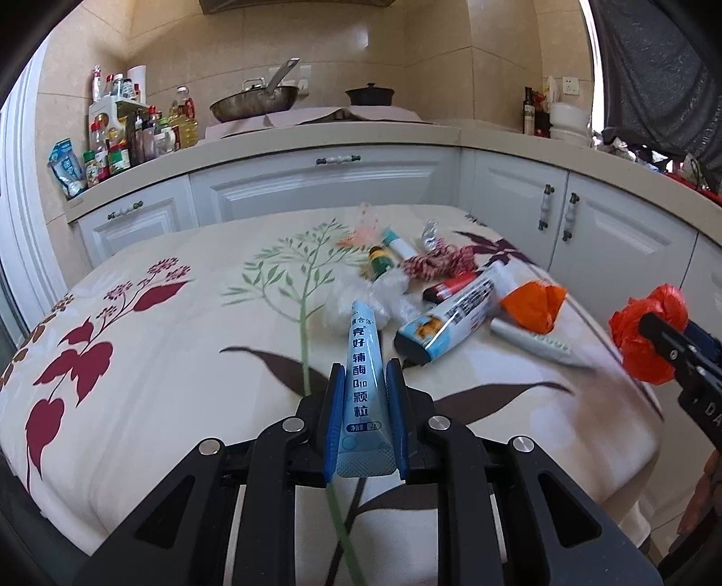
* **farther from lens, the light blue sachet near [362, 384] or the checked cloth near [437, 263]:** The checked cloth.
* **range to the wok near [252, 101]:** 24.6 in.
* **depth reading for the dark pot near [371, 94]:** 31.2 in.
* **the blue-white tube near [451, 315] distance from lens:** 6.5 in.
* **measured depth of the orange wrapper near [531, 302]:** 6.7 in.
* **the small bottle near [379, 262] distance from lens:** 9.8 in.
* **camera range to point [412, 444]:** 2.7 in.
